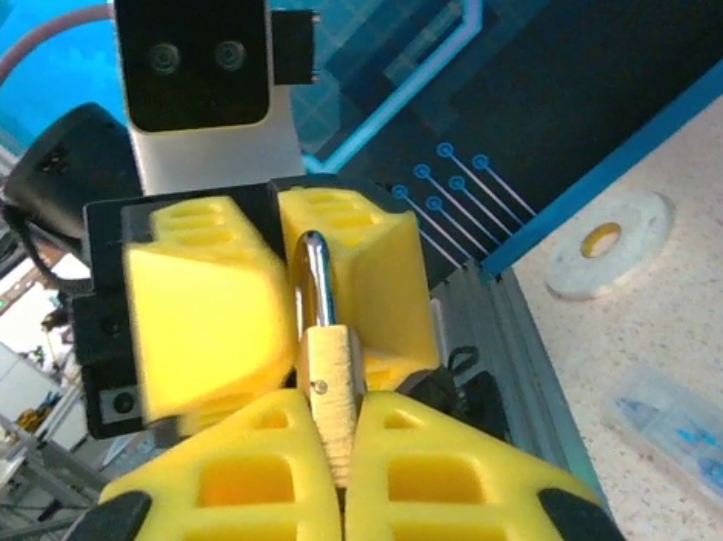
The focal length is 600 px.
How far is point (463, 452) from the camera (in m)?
0.071
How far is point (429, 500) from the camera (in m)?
0.071
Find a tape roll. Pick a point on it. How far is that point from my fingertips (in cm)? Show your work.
Where the fingertips would meet: pixel (343, 423), depth: about 9.3 cm
Tape roll: pixel (597, 255), depth: about 53.1 cm
Ahead = object depth - fingertip depth = 53.1 - 9.3 = 43.8 cm
Right of the fingertips: about 23.2 cm
Down from the fingertips: about 1.5 cm
Total distance = sqrt(ahead^2 + right^2 + down^2) = sqrt(43.8^2 + 23.2^2 + 1.5^2) = 49.6 cm
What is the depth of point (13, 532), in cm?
301.5
